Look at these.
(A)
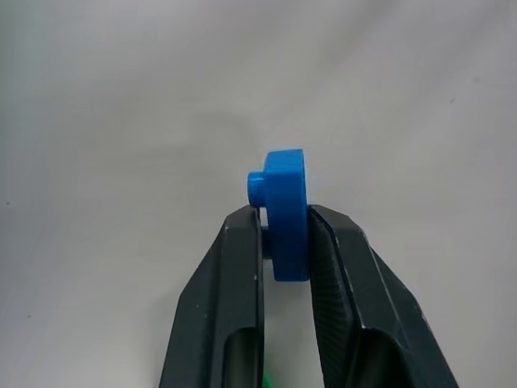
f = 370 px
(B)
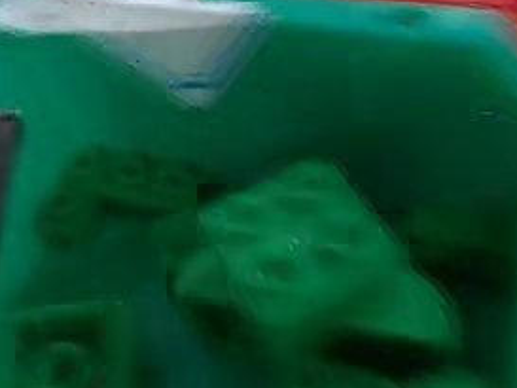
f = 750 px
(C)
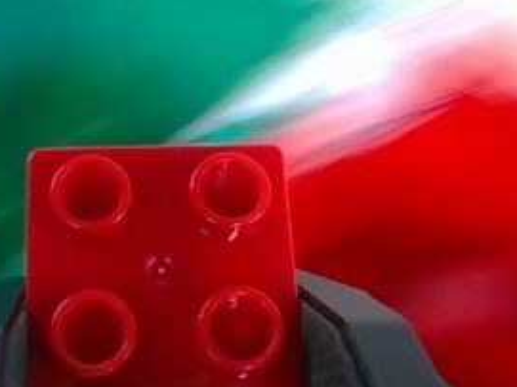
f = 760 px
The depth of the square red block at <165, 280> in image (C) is 0.087m.
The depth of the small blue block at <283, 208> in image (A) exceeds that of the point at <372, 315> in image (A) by 0.027m.
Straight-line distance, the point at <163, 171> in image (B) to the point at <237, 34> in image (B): 0.055m.
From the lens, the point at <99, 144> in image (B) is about 0.222m away.
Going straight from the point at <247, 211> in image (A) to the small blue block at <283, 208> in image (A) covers 0.009m.
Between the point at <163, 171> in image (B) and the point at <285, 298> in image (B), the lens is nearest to the point at <285, 298> in image (B).
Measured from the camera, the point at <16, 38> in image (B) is 0.196m away.
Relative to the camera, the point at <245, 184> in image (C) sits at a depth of 0.092m.
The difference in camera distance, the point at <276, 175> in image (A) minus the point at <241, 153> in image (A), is -0.036m.
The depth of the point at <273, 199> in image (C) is 0.092m.
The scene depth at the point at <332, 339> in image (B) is 0.173m.
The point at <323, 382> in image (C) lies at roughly 0.079m from the camera.
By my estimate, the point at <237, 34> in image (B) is 0.179m from the camera.
